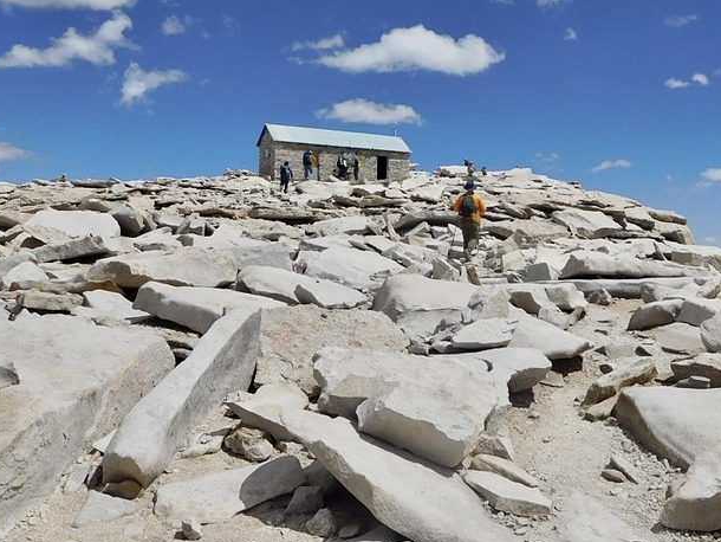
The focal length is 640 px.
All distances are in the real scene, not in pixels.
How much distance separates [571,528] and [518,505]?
237mm

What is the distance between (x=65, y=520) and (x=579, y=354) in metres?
3.43

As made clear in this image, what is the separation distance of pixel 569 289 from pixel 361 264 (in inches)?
99.0

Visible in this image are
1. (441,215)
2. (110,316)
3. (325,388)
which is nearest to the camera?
(325,388)

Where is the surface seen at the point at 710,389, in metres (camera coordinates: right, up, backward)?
(2.16, -0.73, -3.81)

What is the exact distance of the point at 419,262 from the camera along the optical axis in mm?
8635

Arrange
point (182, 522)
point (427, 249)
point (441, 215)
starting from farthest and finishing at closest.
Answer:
point (441, 215)
point (427, 249)
point (182, 522)

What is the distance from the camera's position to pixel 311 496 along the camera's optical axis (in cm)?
301

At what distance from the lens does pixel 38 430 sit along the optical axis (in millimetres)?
3148

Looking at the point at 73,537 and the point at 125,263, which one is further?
the point at 125,263

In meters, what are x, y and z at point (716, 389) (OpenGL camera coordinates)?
(2.17, -0.73, -3.77)

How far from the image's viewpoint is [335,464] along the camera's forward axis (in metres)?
2.76

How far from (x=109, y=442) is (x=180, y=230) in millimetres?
7350

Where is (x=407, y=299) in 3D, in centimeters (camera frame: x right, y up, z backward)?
(41, -24, -547)

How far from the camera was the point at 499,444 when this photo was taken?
10.9 ft

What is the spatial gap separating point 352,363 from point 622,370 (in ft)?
5.97

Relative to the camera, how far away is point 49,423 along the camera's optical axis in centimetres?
321

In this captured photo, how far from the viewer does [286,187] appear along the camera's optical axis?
20853mm

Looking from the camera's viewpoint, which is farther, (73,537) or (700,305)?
(700,305)

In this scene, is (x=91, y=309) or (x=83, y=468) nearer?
(x=83, y=468)

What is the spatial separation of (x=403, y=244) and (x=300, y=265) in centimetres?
332

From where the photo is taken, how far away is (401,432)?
3.10 meters

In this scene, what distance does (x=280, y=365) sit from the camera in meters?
4.56
